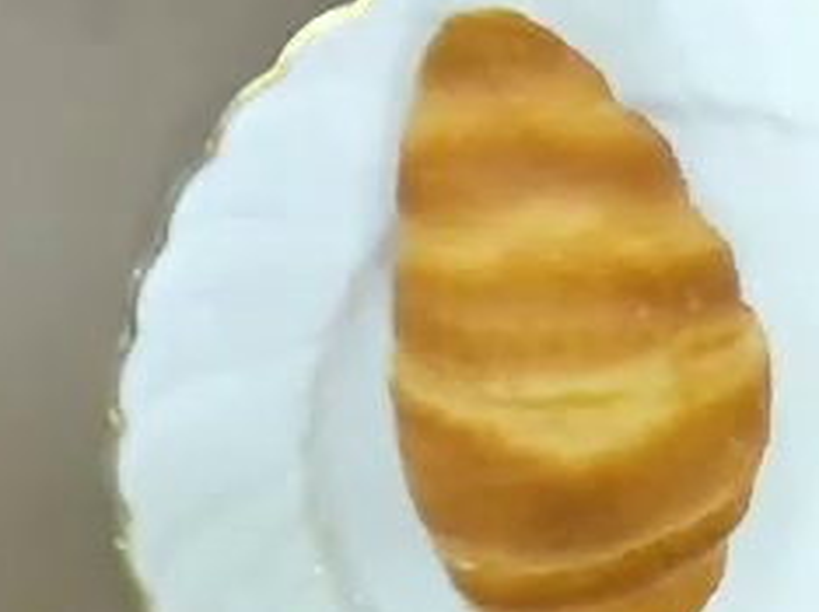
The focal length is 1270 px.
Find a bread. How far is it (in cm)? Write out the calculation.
Location: (579, 365)
Opposite edges: (393, 381), (768, 381)
Apparent span = 768 − 393 = 375 px
True span ≈ 6.7 cm
Depth = focal length × true span ÷ apparent span = 1270 × 6.7 ÷ 375 = 22.7 cm
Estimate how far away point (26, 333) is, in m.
0.261
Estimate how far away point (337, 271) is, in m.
0.240
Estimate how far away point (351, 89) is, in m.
0.227
